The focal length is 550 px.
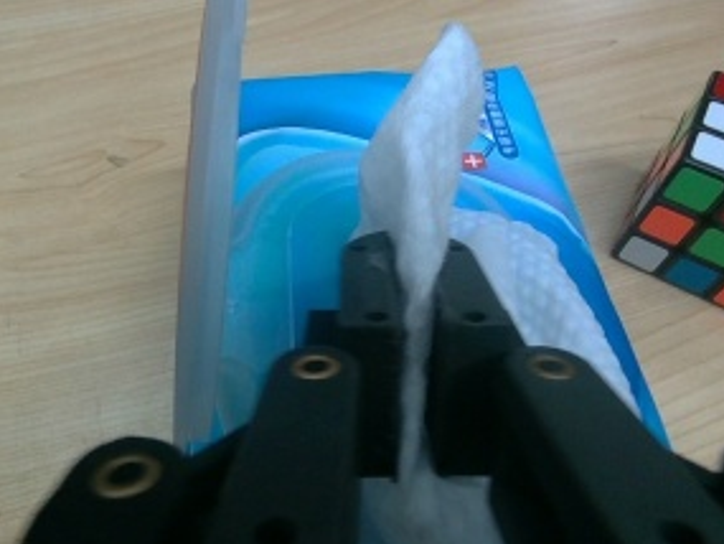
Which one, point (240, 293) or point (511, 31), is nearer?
point (240, 293)

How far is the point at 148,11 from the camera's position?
0.301 m

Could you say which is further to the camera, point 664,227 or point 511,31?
point 511,31

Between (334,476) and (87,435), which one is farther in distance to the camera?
(87,435)

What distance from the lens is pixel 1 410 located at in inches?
7.10

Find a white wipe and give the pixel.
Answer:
[435,120]

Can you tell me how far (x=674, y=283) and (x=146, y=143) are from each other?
0.231m

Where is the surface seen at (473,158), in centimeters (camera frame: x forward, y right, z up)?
(16.1, 3.3, 3.3)

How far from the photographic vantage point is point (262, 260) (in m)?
0.132

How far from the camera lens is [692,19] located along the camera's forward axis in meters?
0.320

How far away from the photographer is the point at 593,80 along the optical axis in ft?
0.936

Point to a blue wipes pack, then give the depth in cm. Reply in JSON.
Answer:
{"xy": [532, 179], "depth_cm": 15.9}

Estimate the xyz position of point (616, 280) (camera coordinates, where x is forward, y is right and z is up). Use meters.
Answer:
(0.220, 0.100, -0.003)

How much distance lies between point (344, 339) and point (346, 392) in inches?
0.50

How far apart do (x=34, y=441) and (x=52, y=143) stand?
0.450 ft

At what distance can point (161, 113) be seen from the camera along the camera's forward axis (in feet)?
0.850

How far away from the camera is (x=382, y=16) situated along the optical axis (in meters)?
0.308

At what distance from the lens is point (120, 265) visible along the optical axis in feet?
0.698

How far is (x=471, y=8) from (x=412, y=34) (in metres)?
0.043
